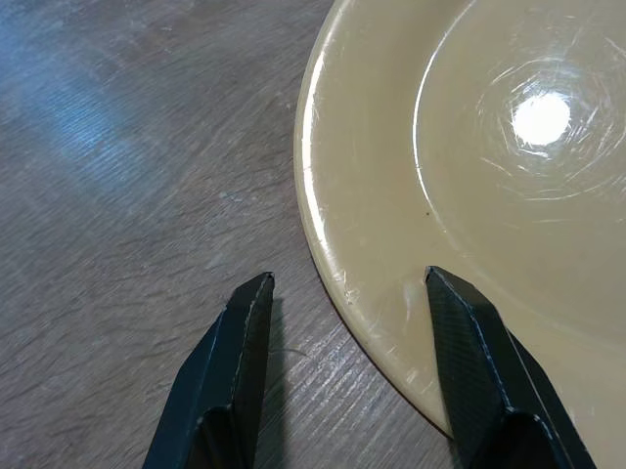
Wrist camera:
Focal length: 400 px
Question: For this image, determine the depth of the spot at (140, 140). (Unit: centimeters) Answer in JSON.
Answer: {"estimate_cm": 15}

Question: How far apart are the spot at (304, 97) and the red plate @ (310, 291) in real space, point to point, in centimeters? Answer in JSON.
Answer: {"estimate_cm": null}

